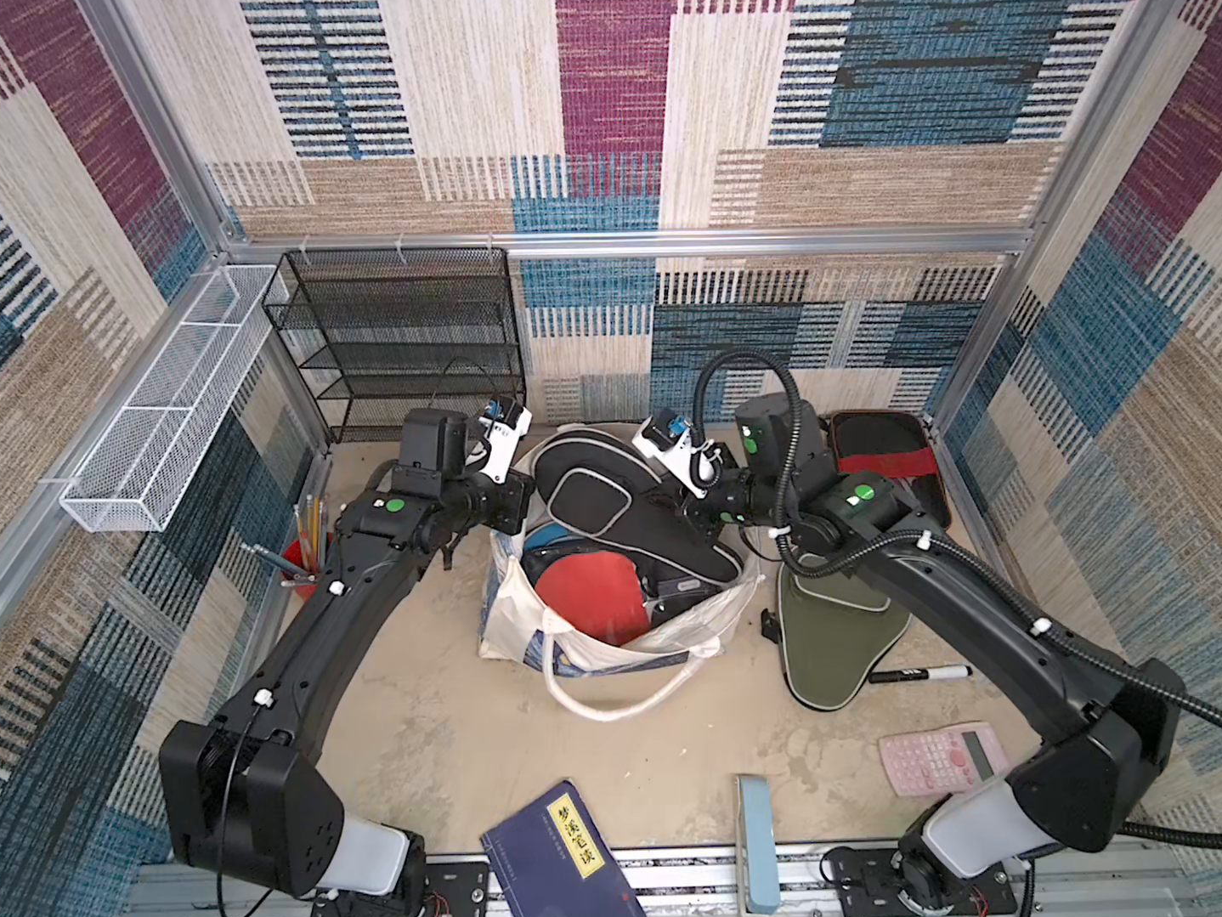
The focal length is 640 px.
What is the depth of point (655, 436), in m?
0.617
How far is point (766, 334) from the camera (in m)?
1.123
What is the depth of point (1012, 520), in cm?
106.2
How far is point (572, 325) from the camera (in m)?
1.103
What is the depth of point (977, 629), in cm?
46.7
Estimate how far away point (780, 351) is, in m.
1.155
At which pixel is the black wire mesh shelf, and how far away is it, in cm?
(424, 334), 111.7 cm
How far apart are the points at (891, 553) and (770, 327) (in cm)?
69.3
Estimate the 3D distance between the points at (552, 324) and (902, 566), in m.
0.765
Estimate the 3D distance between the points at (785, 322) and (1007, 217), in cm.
34.5
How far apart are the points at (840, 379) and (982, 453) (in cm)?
27.7
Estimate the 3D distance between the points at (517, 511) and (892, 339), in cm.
79.4
